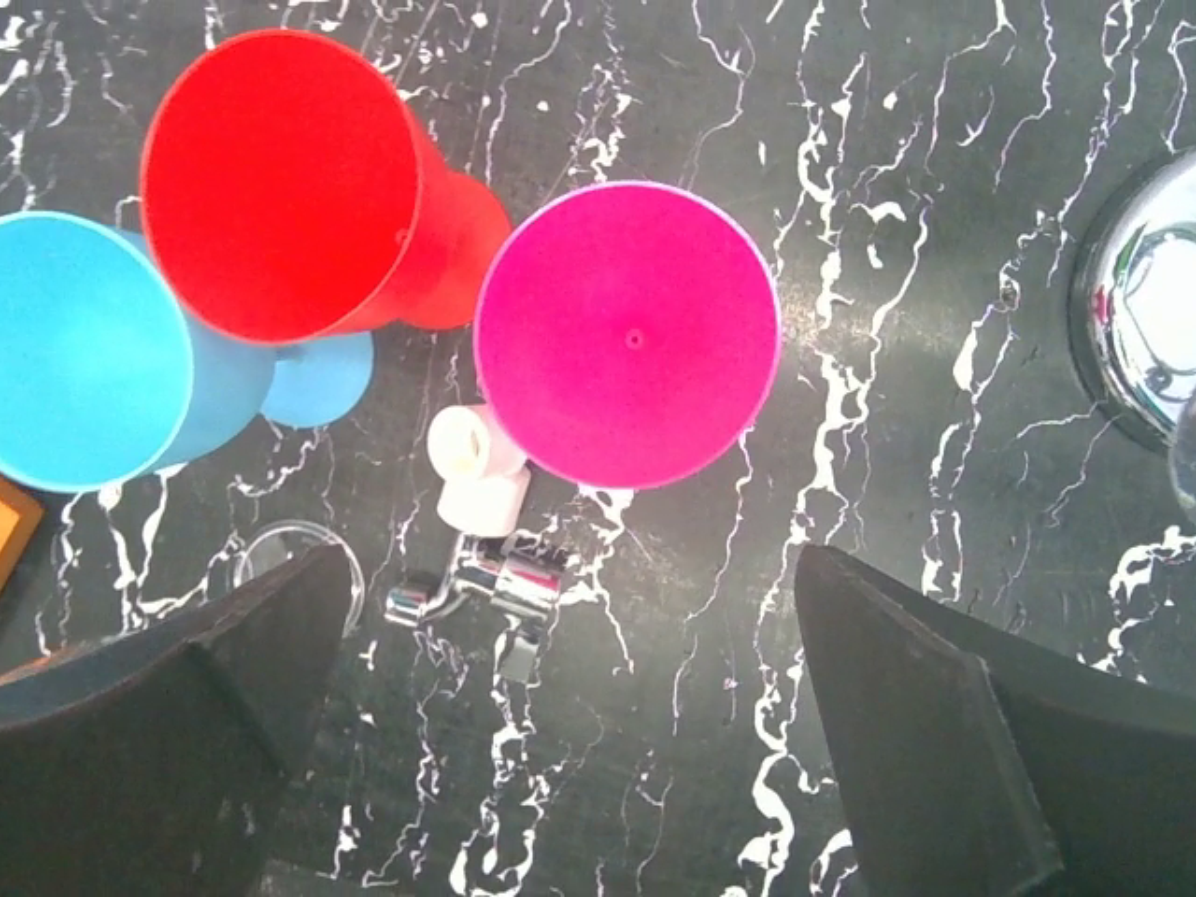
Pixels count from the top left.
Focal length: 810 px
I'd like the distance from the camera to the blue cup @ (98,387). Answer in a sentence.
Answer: I'd estimate 28.6cm.
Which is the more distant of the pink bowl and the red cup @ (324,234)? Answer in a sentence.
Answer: It would be the red cup.
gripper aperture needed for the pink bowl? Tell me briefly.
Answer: Roughly 8.3cm.
